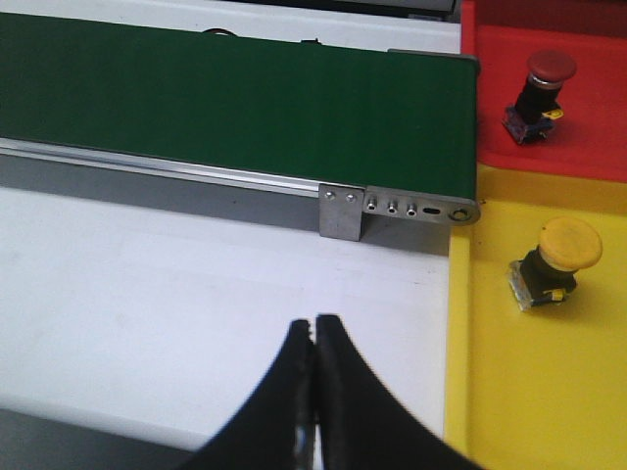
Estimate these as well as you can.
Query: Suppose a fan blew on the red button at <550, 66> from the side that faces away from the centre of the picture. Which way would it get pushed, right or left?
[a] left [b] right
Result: a
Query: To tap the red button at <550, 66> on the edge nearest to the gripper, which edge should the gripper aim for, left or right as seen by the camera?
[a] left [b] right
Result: a
